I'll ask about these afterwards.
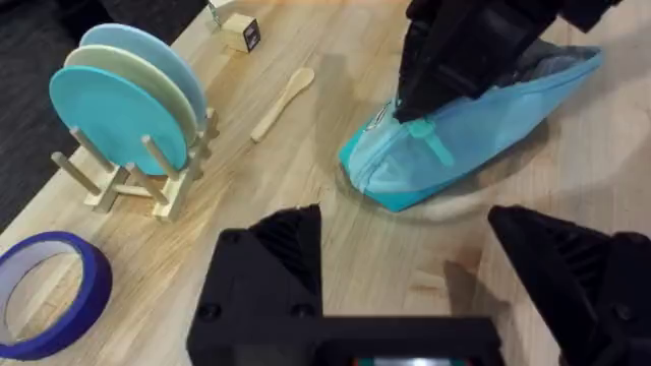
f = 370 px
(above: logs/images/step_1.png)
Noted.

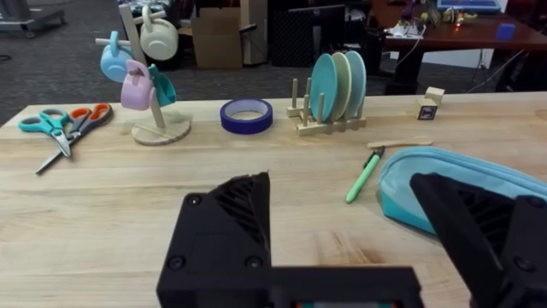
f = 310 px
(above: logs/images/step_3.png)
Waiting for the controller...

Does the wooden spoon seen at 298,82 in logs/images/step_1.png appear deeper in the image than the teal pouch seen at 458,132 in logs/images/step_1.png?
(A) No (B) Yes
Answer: B
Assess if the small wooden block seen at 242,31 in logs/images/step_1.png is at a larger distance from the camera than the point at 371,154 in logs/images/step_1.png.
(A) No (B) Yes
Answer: B
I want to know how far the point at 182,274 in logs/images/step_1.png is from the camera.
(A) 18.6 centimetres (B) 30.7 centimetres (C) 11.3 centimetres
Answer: B
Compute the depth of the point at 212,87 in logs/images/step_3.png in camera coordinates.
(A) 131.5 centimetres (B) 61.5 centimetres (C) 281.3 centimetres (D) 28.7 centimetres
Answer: C
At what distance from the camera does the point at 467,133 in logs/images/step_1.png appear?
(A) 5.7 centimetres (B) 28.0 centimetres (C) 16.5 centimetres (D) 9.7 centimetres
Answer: B
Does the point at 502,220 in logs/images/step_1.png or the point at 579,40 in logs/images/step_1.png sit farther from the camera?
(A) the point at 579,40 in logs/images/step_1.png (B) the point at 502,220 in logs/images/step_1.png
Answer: A
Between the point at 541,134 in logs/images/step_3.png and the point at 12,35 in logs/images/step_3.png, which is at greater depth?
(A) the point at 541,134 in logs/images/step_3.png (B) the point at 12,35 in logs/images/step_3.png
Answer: B
